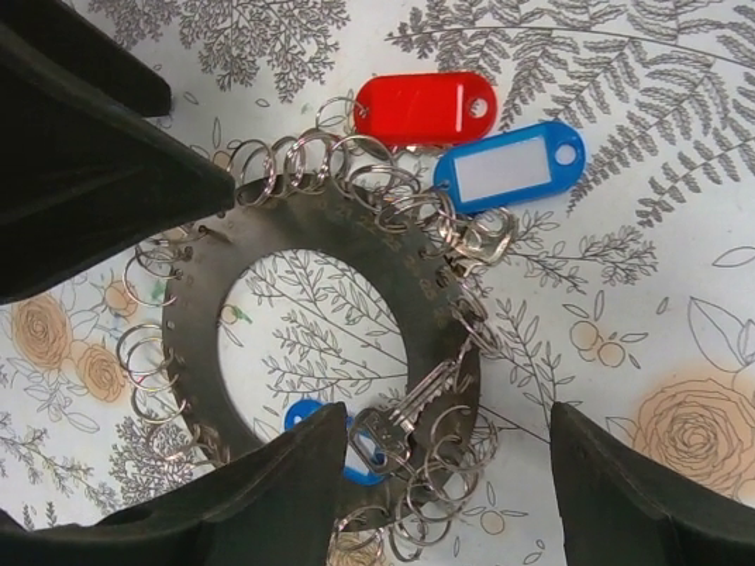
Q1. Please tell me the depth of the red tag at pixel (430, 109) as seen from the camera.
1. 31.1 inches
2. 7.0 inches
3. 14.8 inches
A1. 2

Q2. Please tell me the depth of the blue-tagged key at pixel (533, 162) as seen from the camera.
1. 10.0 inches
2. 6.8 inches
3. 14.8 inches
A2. 2

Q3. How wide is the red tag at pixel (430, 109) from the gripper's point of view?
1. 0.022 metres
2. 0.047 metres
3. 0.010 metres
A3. 1

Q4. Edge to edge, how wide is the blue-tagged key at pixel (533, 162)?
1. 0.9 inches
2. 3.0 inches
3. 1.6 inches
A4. 1

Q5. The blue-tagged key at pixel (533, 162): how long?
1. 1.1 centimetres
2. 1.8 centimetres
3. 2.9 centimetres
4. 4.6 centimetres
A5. 4

